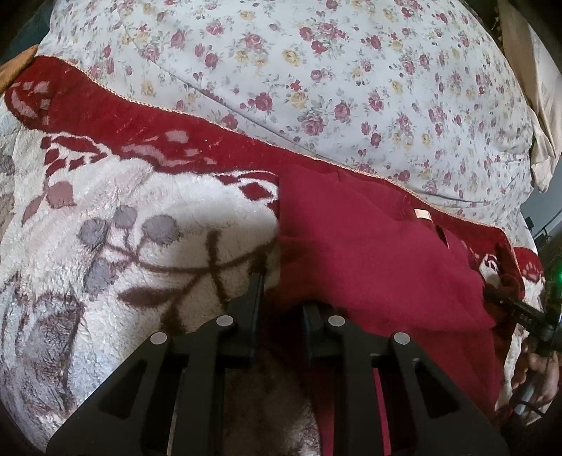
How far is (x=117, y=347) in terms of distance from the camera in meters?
0.07

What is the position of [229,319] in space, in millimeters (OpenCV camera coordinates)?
(-19, 34, 77)

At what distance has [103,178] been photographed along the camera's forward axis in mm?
133

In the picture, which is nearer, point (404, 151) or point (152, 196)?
point (152, 196)

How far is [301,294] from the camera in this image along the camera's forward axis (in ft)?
0.35

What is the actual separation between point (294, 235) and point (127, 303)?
4.42 inches

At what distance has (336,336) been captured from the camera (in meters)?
0.07

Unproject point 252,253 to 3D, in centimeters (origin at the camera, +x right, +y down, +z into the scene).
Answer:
(-1.7, 1.5, 14.0)

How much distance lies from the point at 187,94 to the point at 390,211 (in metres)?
0.30

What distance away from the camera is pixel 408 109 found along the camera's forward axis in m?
0.26

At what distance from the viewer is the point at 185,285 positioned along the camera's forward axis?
0.365 ft

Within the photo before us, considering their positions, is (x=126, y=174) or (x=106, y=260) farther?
(x=126, y=174)

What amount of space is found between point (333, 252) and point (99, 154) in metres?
0.24

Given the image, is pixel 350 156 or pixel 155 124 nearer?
pixel 155 124

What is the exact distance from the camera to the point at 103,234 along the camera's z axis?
10.6 centimetres

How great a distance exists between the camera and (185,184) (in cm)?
16.1

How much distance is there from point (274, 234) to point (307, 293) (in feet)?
0.20
